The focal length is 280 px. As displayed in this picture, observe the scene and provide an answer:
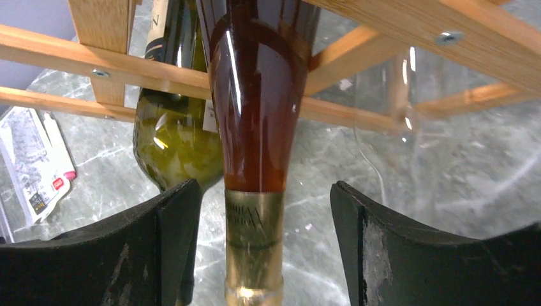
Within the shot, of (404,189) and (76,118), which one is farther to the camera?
(76,118)

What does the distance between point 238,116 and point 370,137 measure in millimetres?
161

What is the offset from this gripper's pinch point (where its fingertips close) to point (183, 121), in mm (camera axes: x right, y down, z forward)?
(-54, -38, 31)

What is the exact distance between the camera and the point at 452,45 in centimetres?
9.4

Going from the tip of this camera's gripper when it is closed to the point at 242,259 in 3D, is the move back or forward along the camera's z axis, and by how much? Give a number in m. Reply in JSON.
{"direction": "back", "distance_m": 0.035}

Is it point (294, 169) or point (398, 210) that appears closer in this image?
point (398, 210)

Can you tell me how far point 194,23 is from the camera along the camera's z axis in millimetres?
188

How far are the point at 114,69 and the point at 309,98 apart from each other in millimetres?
111

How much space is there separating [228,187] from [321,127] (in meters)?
0.157

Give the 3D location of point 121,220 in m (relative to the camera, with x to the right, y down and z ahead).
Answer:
(-0.049, 0.022, 0.088)

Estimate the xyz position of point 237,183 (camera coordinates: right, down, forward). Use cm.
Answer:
(-1.6, 1.3, 11.8)

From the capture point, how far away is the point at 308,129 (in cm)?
26.2

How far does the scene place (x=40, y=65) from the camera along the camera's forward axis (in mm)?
131

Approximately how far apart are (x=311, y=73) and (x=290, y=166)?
130 mm

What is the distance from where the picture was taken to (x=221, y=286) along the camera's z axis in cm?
26.3

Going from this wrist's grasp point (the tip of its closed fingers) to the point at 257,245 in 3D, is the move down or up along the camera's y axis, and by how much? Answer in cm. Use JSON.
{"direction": "down", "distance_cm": 2.0}

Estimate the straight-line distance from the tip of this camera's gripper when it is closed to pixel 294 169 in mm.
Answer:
113

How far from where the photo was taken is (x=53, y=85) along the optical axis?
1.263ft

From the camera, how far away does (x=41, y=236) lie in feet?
1.131

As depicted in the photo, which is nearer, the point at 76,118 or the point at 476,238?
the point at 476,238

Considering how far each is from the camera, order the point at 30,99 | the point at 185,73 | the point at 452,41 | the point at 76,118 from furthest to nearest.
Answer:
1. the point at 76,118
2. the point at 30,99
3. the point at 185,73
4. the point at 452,41

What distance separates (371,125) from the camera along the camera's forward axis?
0.674 ft

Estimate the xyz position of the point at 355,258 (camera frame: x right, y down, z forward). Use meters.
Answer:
(0.030, 0.040, 0.104)

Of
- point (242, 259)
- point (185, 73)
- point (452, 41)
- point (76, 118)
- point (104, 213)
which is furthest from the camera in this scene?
point (76, 118)

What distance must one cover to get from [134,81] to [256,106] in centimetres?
7.6

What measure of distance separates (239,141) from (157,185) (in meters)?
0.107

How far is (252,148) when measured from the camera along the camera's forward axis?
0.117 metres
